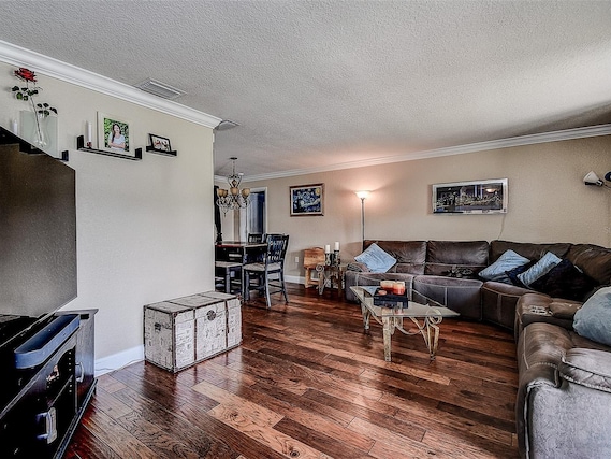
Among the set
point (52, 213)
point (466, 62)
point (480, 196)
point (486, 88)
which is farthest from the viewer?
point (480, 196)

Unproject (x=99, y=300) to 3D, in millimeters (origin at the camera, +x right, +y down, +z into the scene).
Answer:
(-1573, 541, 2336)

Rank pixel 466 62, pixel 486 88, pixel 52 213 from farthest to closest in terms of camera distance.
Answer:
pixel 486 88 > pixel 466 62 > pixel 52 213

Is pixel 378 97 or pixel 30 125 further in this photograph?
pixel 378 97

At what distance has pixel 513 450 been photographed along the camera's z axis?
155 centimetres

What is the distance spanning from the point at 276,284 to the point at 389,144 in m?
3.20

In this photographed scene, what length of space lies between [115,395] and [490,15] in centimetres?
324

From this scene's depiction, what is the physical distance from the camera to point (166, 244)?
2837 mm

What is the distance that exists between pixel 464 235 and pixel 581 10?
3.30 m

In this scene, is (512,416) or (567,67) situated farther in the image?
(567,67)

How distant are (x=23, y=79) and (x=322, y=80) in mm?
2039

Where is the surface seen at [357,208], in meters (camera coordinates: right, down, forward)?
(0.93, -0.39, 5.62)

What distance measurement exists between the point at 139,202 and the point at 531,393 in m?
2.85

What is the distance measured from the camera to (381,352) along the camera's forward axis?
278 centimetres

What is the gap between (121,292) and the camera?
247cm

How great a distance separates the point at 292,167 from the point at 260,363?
162 inches

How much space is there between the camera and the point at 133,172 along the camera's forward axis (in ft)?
8.44

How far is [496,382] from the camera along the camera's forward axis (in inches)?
88.4

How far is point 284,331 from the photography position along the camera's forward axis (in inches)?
131

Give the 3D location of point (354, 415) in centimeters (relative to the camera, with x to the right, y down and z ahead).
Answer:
(29, 109, 184)

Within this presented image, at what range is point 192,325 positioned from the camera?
250 centimetres

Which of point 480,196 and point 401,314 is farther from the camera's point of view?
point 480,196

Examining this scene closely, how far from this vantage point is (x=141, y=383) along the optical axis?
7.26 ft
